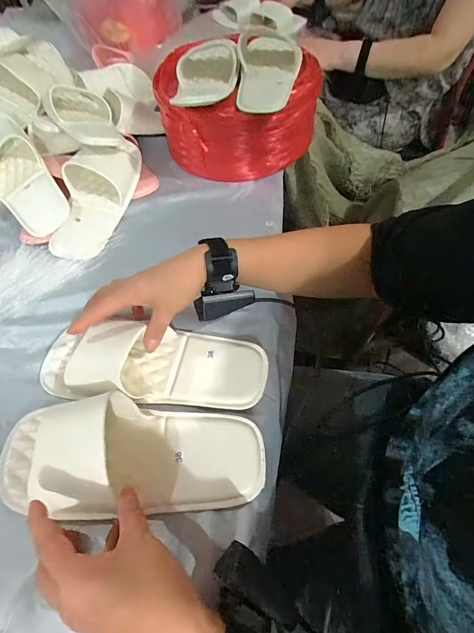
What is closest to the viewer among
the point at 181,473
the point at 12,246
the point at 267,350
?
the point at 181,473

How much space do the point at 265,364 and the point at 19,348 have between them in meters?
0.32

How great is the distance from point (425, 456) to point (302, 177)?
560 mm

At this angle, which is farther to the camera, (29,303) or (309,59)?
(309,59)

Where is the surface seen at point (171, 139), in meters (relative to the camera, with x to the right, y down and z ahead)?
(-0.123, -0.330, 0.612)

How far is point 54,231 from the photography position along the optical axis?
20.73 inches

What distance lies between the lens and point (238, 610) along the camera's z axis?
0.25 metres

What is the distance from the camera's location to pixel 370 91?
80.1 cm

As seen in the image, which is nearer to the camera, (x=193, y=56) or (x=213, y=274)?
(x=213, y=274)

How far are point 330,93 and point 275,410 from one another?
79.2 cm

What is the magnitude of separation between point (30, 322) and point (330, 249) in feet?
1.34

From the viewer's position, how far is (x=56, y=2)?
81.5 cm

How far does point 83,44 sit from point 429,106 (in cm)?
93.5

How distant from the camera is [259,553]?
0.30 metres

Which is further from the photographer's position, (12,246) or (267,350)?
(12,246)

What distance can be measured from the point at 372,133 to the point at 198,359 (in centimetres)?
85.6

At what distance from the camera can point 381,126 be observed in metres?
0.89

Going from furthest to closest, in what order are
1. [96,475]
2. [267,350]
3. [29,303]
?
[29,303] → [267,350] → [96,475]

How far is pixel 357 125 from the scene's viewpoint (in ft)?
2.88

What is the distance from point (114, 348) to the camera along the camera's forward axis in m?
0.37

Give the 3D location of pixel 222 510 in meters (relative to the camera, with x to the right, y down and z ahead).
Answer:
(-0.014, 0.190, 0.322)

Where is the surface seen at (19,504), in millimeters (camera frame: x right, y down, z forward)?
(-213, 184, 321)

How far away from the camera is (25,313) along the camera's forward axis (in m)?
0.46
